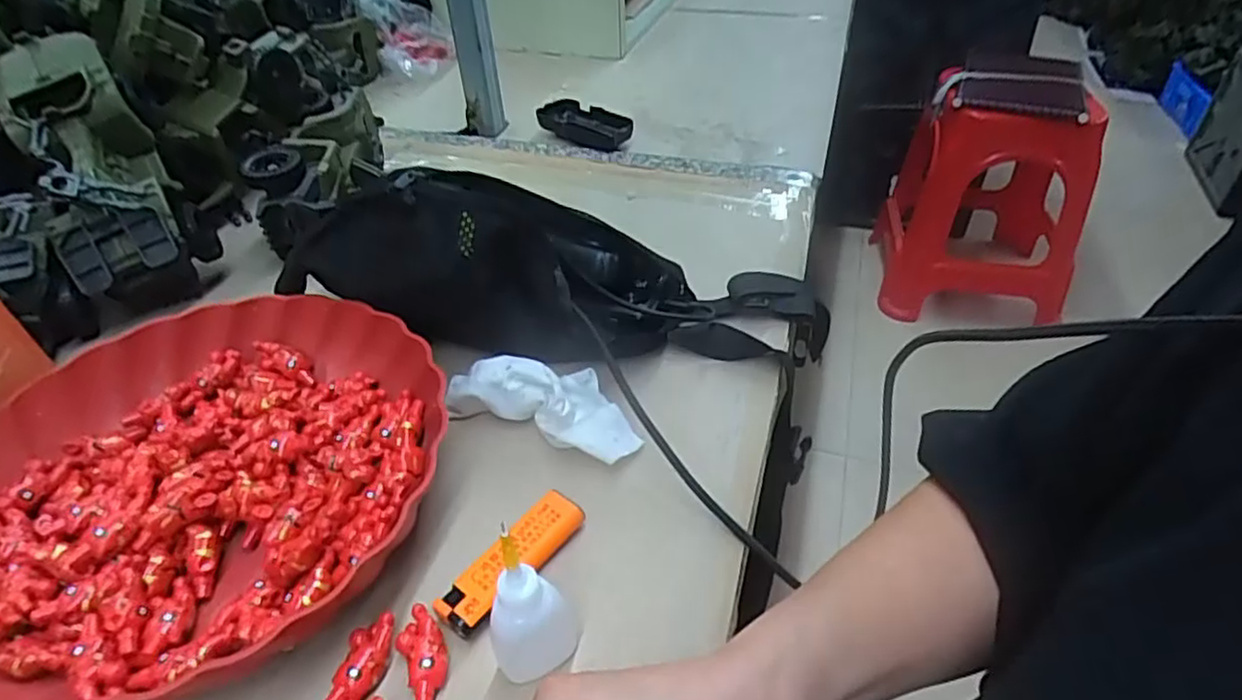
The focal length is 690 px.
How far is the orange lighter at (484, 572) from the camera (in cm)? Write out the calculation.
Edge pixels: (448, 624), (572, 500)
Actual size ≈ 8.4 cm
Size in the image = sqrt((572 - 448)^2 + (624 - 500)^2) = 175 px
Depth = focal length * actual size / size in the image = 690 * 8.4 / 175 = 33.1 cm
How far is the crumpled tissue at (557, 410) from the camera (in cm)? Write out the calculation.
Edge pixels: (448, 384), (643, 442)
Actual size ≈ 11.9 cm
Size in the image = sqrt((643 - 448)^2 + (442 - 384)^2) = 203 px
Depth = focal length * actual size / size in the image = 690 * 11.9 / 203 = 40.4 cm
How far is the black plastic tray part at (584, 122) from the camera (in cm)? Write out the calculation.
Edge pixels: (535, 111), (630, 138)
Actual size ≈ 10.9 cm
Size in the image = sqrt((630 - 535)^2 + (138 - 111)^2) = 99 px
Depth = focal length * actual size / size in the image = 690 * 10.9 / 99 = 76.0 cm
